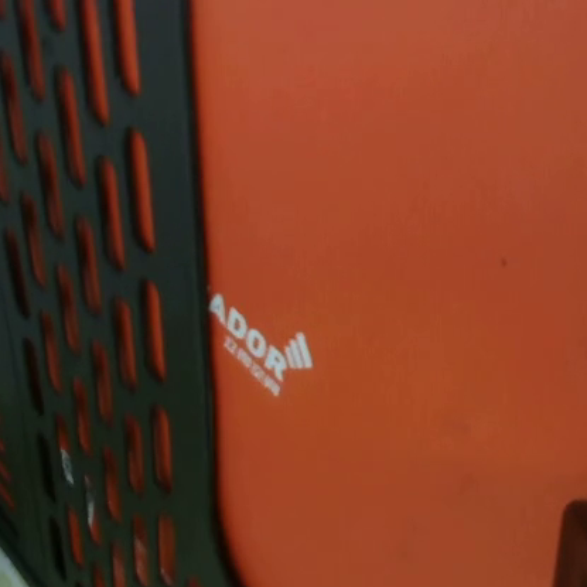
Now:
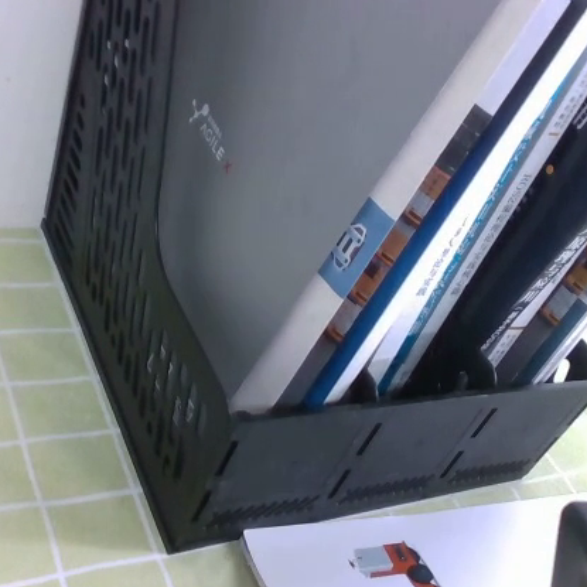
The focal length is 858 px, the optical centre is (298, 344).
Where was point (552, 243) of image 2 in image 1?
out of view
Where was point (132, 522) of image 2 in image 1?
out of view
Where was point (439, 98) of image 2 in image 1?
out of view
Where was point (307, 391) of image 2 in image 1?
out of view
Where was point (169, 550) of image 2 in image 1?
out of view
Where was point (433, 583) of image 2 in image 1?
out of view
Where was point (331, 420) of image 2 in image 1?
out of view
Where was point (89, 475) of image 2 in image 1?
out of view
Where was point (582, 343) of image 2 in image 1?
out of view
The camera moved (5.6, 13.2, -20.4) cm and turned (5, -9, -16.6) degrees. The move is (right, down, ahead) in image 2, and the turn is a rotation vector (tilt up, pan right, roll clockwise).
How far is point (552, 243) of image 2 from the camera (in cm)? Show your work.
In image 1: out of view, so can't triangulate
Estimated depth: about 42.7 cm
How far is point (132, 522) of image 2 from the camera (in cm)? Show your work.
In image 1: out of view, so can't triangulate
Estimated depth: about 45.4 cm
